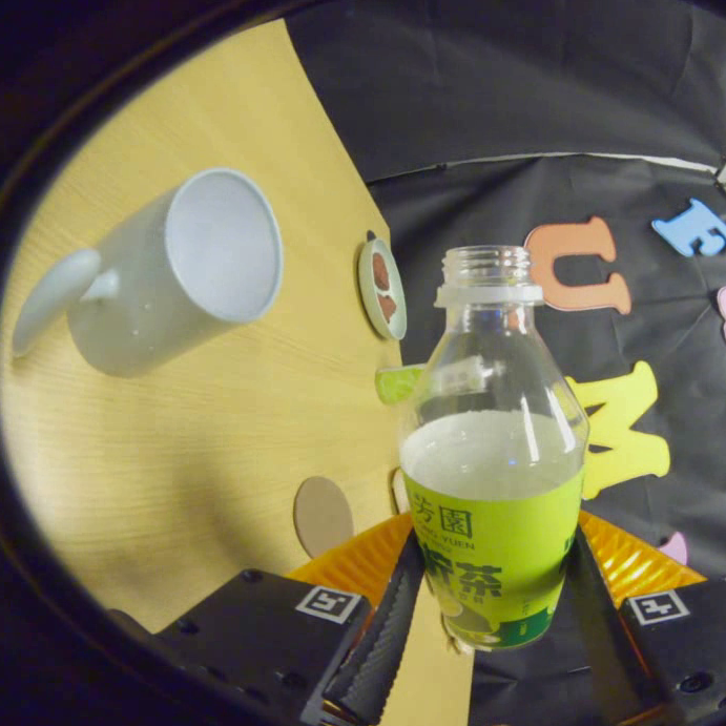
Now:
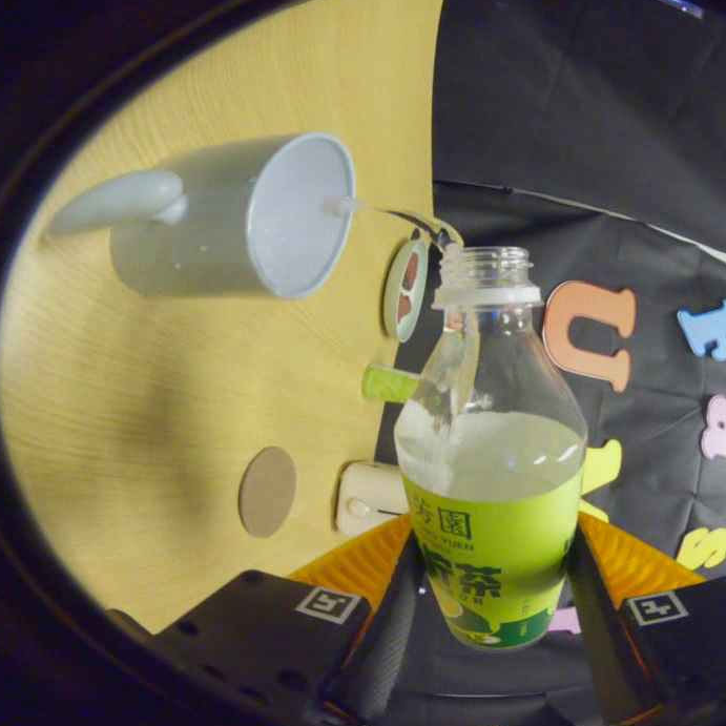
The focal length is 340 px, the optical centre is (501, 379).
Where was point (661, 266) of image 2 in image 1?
[617, 186]
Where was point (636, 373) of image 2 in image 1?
[635, 291]
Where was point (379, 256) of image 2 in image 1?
[342, 265]
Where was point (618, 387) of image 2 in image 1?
[623, 310]
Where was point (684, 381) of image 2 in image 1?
[685, 285]
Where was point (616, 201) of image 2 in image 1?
[548, 142]
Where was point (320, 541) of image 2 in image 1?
hidden
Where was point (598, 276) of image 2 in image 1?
[562, 214]
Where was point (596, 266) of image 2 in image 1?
[556, 205]
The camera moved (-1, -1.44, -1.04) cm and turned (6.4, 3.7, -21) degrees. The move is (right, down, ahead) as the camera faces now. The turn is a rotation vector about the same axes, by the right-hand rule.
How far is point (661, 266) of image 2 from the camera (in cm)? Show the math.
Match in image 1: (617, 186)
Lens distortion: too large to triangulate
Depth ≈ 100.9 cm
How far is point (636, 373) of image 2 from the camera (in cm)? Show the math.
Match in image 1: (635, 291)
Lens distortion: too large to triangulate
Depth ≈ 96.5 cm
